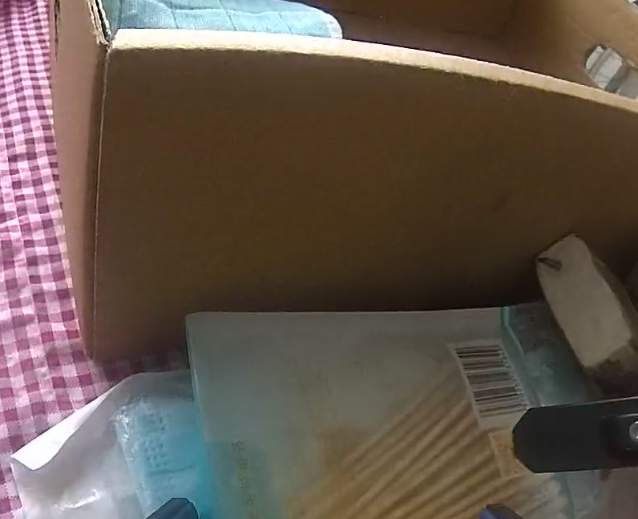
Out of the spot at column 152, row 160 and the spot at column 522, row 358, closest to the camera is the spot at column 152, row 160.
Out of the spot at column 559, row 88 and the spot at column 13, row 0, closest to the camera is the spot at column 559, row 88.
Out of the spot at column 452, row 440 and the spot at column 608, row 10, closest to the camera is the spot at column 452, row 440.
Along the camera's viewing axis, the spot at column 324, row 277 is 19.8 cm out.
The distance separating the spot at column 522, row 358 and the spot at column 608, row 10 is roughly 32.0 cm.
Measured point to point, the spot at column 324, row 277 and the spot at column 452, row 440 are 6.7 cm apart.
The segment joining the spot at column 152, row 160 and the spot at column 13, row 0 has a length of 29.0 cm.
